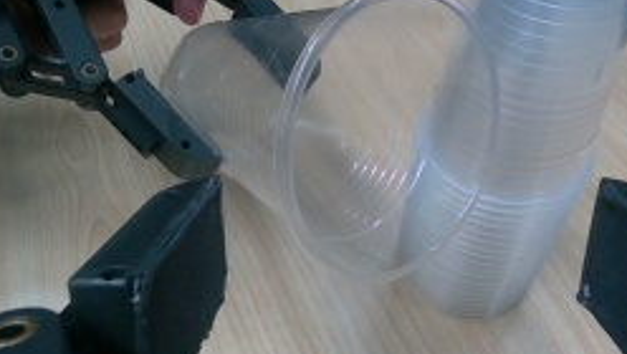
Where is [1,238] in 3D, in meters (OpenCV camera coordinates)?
(-0.164, 0.033, 0.298)

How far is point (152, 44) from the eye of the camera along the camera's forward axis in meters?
0.412

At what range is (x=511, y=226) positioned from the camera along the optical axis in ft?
0.665

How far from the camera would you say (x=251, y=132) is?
0.453ft

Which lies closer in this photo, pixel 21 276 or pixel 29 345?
pixel 29 345

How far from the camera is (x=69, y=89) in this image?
0.173m

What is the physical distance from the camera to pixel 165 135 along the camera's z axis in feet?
0.562

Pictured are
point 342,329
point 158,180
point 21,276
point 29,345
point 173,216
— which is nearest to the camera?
point 29,345

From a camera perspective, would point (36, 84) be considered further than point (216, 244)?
Yes

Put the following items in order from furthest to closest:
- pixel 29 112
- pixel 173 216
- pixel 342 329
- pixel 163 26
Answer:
pixel 163 26 > pixel 29 112 > pixel 342 329 > pixel 173 216

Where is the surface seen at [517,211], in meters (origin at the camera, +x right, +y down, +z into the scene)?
(0.075, 0.012, 0.196)

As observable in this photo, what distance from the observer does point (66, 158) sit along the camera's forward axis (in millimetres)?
337

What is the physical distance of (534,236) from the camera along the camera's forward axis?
0.210 meters

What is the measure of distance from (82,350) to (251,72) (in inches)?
3.44

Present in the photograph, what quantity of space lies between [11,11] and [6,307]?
0.159 metres

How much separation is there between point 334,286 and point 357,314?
0.019 m

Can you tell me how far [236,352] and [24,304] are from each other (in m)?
0.107

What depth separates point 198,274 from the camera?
8.6 cm

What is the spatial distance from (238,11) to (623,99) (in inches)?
11.34

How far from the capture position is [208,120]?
6.52 inches

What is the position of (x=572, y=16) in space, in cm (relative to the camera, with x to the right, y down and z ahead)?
(7.2, -4.5, 14.8)

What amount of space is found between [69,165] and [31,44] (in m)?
0.160

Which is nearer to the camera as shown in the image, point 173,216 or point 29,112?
point 173,216
